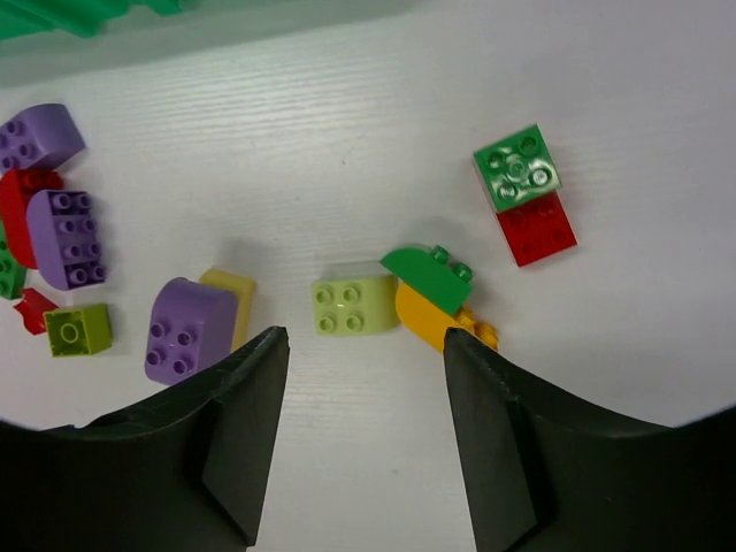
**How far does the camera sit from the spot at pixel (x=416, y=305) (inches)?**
I'd say 9 in.

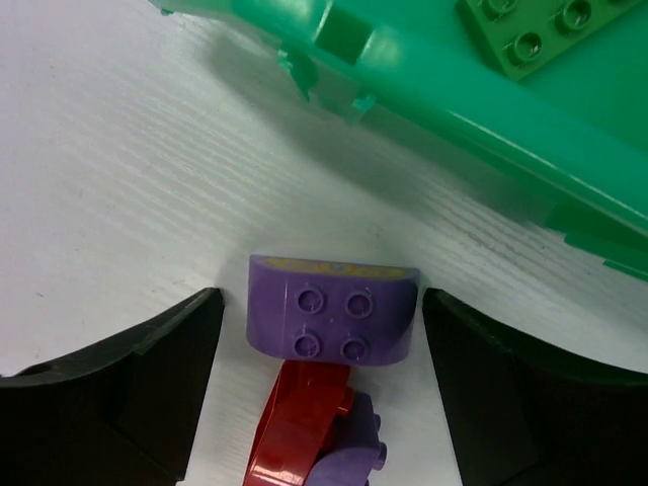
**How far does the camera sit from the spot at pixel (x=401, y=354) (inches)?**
I'd say 6 in.

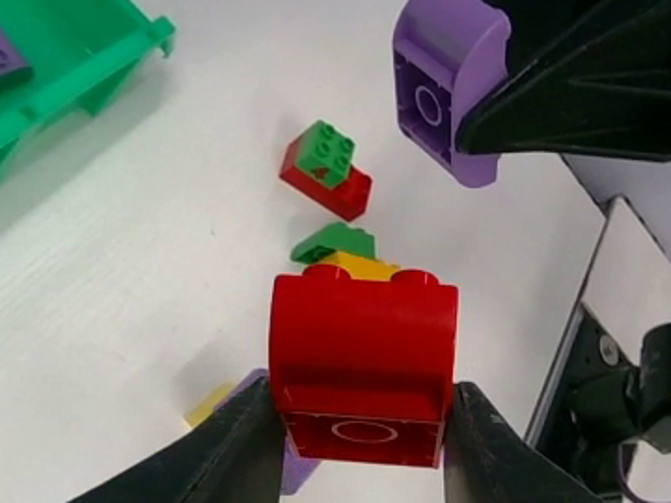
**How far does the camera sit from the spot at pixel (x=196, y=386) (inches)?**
I'd say 16 in.

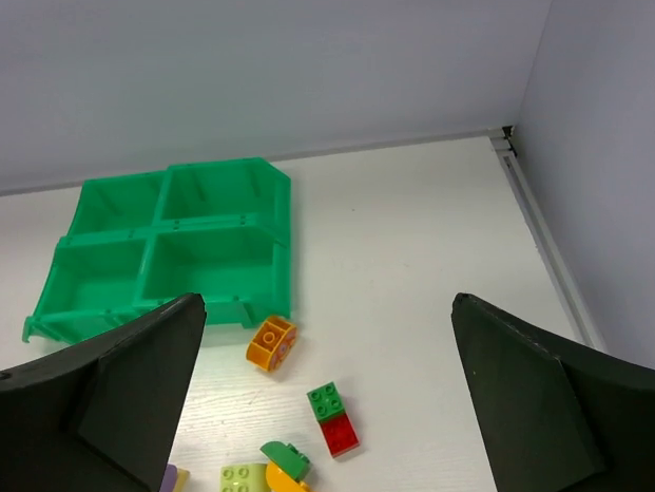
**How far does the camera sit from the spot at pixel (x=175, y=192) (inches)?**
I'd say 24 in.

